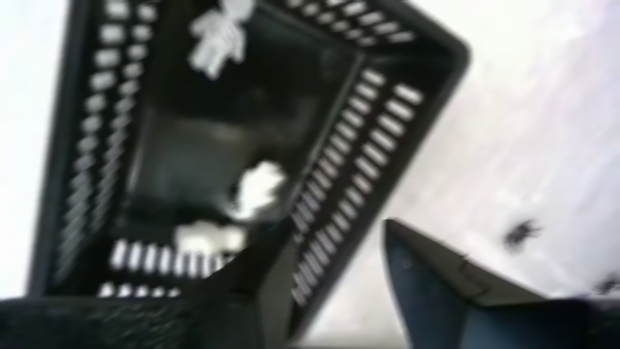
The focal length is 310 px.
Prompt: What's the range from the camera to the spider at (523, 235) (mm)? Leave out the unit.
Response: 268

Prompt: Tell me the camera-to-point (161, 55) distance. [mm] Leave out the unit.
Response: 125

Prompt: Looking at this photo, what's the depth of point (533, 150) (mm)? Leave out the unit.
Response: 221

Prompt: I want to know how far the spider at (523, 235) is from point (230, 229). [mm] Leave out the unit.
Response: 248

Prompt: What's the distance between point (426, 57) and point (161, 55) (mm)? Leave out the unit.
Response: 104

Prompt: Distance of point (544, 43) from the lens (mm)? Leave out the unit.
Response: 180

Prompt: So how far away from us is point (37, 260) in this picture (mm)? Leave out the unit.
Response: 100

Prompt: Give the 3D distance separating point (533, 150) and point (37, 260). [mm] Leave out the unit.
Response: 278

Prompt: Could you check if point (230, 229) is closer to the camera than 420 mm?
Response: Yes.

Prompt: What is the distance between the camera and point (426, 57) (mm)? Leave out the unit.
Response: 116

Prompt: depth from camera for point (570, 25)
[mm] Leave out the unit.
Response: 179

